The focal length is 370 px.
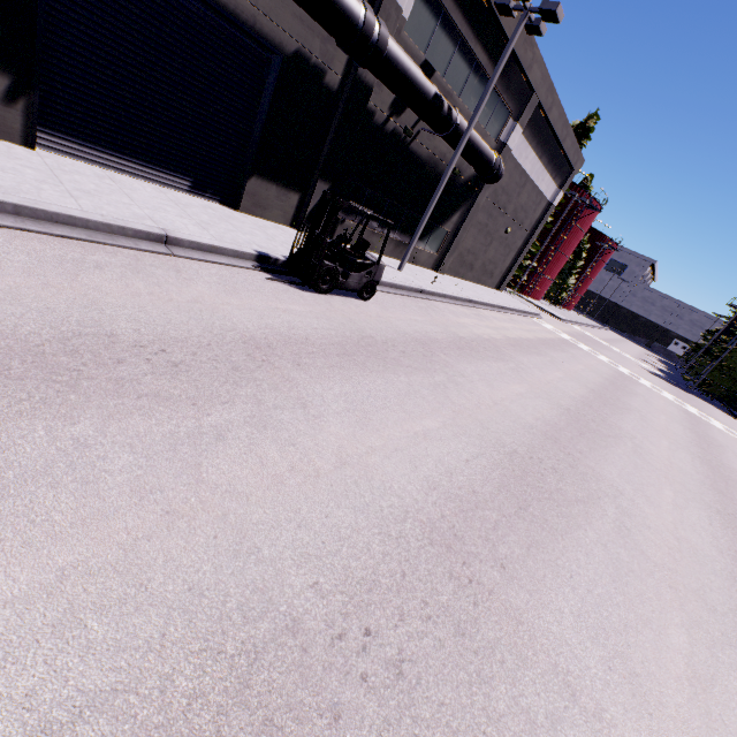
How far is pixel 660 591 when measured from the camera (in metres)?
4.79

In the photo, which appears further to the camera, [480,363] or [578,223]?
[578,223]

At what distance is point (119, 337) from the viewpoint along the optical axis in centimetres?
434

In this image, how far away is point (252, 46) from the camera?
998 cm

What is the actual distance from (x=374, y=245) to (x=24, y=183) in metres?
13.1

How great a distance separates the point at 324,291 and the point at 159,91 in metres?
6.45

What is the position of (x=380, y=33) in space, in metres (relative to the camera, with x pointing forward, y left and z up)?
(10.26, -0.34, 9.31)

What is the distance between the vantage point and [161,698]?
1953 millimetres

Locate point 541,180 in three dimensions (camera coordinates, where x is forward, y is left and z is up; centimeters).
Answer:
(2525, -1188, 1290)

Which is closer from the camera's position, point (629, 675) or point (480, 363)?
point (629, 675)

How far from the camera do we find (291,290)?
28.0 ft

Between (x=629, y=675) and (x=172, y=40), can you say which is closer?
(x=629, y=675)

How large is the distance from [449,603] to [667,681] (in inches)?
94.7

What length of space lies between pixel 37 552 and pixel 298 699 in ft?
5.98

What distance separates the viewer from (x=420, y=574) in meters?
3.36

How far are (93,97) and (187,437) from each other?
962 cm

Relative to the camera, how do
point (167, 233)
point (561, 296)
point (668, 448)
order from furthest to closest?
point (561, 296), point (668, 448), point (167, 233)

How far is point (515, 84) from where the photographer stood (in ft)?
57.9

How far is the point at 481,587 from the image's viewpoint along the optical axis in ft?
11.6

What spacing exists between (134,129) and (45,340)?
8.35 m

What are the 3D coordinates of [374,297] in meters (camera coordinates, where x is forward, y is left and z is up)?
(11.47, -0.20, 2.20)

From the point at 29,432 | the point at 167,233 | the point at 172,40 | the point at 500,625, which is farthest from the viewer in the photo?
the point at 172,40

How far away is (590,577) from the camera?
4.39 metres
